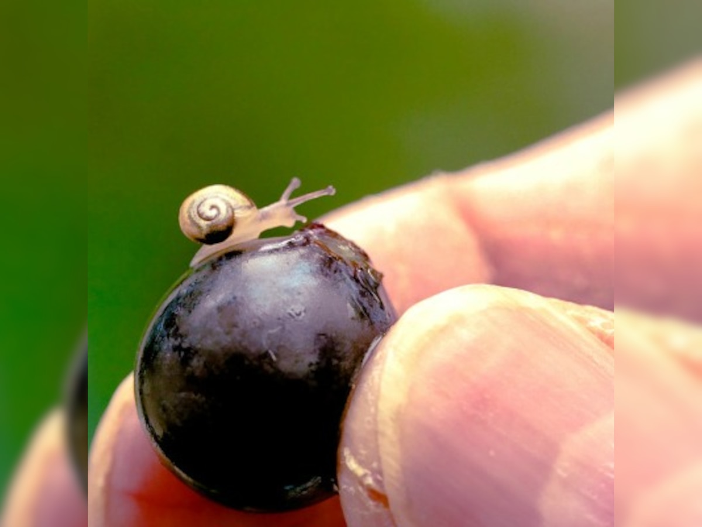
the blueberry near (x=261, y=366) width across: 1.6 centimetres
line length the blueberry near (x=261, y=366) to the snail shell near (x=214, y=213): 1.2 centimetres
